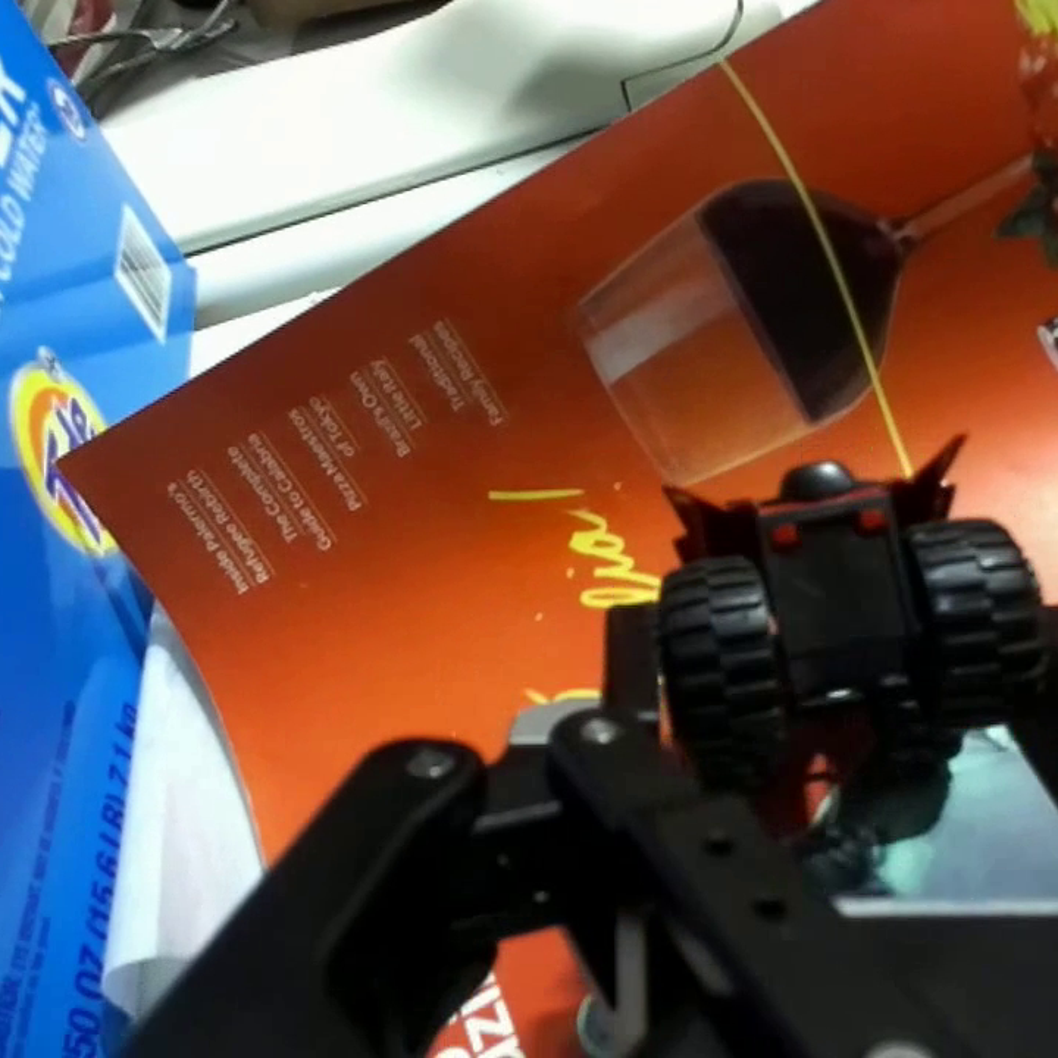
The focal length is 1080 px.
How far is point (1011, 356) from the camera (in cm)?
25.6
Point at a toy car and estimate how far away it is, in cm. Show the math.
Position in the image: (850, 634)
Endpoints: (660, 658), (1038, 591)
Apparent span = sqrt((1038 - 660)^2 + (658 - 591)^2) = 384 px
Actual span ≈ 5.3 cm
Depth = focal length * actual span / apparent span = 1080 * 5.3 / 384 = 14.9 cm
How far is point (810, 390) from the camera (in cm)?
25.7
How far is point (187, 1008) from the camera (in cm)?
8.3
